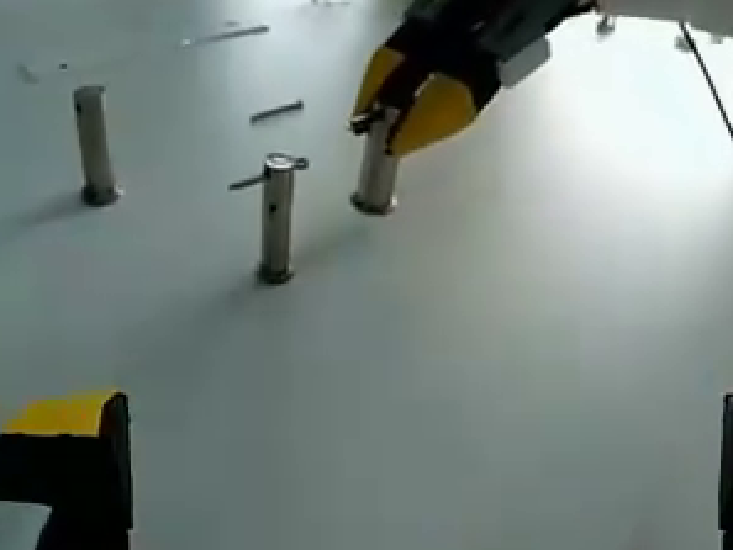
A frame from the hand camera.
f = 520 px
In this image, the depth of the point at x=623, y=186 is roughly 381 mm.
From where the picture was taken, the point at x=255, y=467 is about 181 mm away.
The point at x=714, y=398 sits 220 mm from the camera.
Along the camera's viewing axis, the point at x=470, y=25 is 254 mm out.
